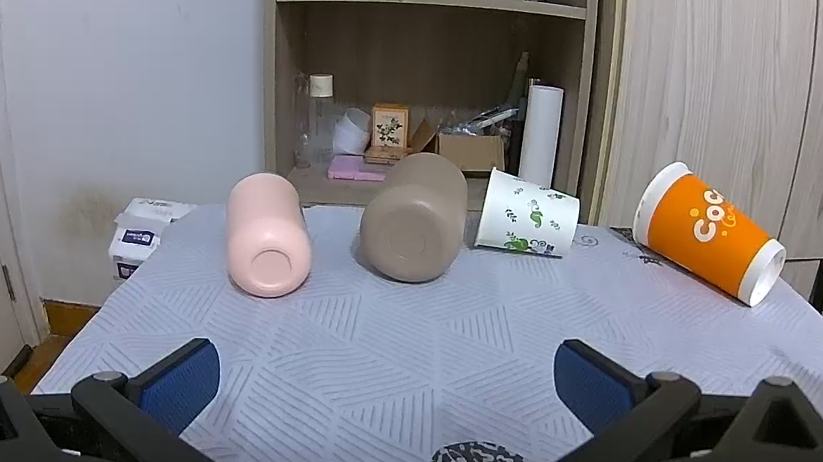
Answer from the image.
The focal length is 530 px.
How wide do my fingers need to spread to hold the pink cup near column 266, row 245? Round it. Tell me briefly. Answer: 6 centimeters or so.
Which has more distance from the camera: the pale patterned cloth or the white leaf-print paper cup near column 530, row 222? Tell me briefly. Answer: The more distant is the white leaf-print paper cup.
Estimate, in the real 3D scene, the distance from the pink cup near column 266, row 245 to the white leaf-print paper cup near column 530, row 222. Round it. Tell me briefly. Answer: Around 21 centimeters, point to point.
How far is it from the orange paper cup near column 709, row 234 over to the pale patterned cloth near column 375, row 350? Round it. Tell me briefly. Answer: Around 30 centimeters.
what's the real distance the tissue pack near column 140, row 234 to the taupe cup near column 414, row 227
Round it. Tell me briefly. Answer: My estimate is 74 centimeters.
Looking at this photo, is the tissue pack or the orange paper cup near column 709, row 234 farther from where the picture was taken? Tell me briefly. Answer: The tissue pack is the more distant one.
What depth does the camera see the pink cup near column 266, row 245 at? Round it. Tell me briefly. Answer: Estimated at 34 centimeters.
